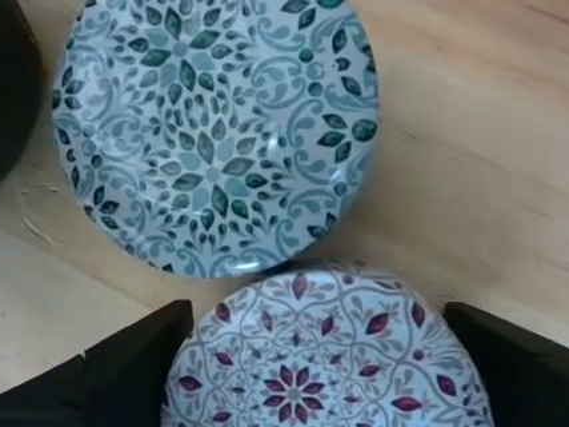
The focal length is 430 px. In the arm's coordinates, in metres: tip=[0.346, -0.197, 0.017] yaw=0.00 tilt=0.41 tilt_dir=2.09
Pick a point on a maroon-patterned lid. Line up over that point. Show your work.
Maroon-patterned lid: pixel (325, 380)
Going straight down, the gripper lands at: (320, 320)
Offset right in the picture ≈ 0.005 m
Offset up in the picture ≈ -0.005 m
Picture right, in the arm's axes = (cos(yaw), sin(yaw)) = (cos(0.00), sin(0.00)) = (1.000, 0.000)
Picture up, in the arm's axes = (-sin(yaw), cos(yaw)) = (0.000, 1.000)
Move = offset right × picture right + offset up × picture up = 0.005 × (1.000, 0.000) + (-0.005) × (0.000, 1.000) = (0.005, -0.005) m
Target = tip + move = (0.346, -0.197) + (0.005, -0.005) = (0.351, -0.202) m
Length of the move = √(0.005² + (-0.005)²) = 0.007 m
Already lined up (within 0.02 m)? 0.007 < 0.02, so yes
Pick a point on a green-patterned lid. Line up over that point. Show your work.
Green-patterned lid: pixel (217, 127)
Going straight down, the gripper lands at: (320, 320)
Offset right in the picture ≈ -0.013 m
Offset up in the picture ≈ 0.039 m
Picture right, in the arm's axes = (cos(yaw), sin(yaw)) = (cos(0.00), sin(0.00)) = (1.000, 0.000)
Picture up, in the arm's axes = (-sin(yaw), cos(yaw)) = (0.000, 1.000)
Move = offset right × picture right + offset up × picture up = -0.013 × (1.000, 0.000) + 0.039 × (0.000, 1.000) = (-0.013, 0.039) m
Target = tip + move = (0.346, -0.197) + (-0.013, 0.039) = (0.333, -0.158) m
Length of the move = √((-0.013)² + 0.039²) = 0.041 m
Already lined up (within 0.02 m)? 0.041 ≥ 0.02, so no
